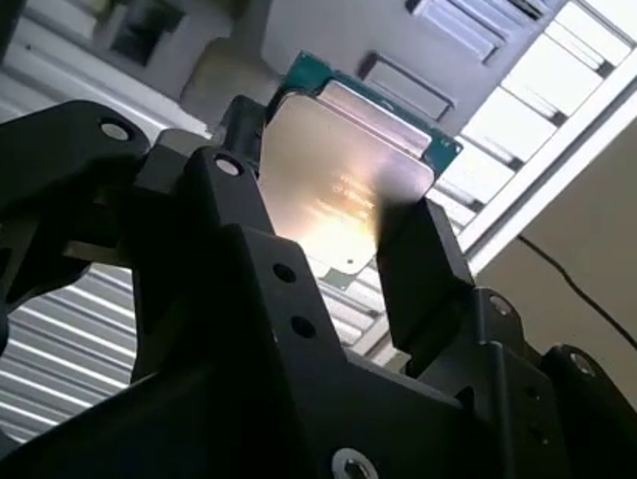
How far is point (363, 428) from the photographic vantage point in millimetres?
71

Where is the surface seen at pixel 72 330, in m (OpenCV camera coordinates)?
(-0.194, 0.071, 0.485)

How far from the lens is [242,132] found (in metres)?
0.13

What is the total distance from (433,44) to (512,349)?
0.27 metres

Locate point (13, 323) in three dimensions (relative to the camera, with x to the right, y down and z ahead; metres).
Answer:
(-0.237, 0.065, 0.478)

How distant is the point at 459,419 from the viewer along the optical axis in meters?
0.09

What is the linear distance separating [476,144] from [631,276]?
131.1 centimetres

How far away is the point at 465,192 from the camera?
41.9cm

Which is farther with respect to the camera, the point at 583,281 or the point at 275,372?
the point at 583,281

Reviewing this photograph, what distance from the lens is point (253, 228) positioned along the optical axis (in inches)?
3.75

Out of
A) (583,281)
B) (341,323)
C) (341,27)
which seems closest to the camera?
(341,27)

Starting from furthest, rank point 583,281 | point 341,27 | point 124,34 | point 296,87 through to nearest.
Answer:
1. point 583,281
2. point 341,27
3. point 124,34
4. point 296,87

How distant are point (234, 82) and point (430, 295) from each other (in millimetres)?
262

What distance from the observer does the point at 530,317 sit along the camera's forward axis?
1.62m

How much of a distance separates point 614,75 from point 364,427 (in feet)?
1.21

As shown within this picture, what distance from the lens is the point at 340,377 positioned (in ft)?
0.25

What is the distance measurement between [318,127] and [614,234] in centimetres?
147.4

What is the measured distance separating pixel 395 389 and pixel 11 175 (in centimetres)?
6.0

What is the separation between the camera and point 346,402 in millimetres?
72

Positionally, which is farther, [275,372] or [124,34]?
[124,34]

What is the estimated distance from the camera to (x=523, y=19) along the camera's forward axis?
1.050 feet

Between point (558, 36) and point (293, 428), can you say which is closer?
point (293, 428)

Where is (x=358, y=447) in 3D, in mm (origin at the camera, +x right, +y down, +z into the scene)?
(4, 22, 68)
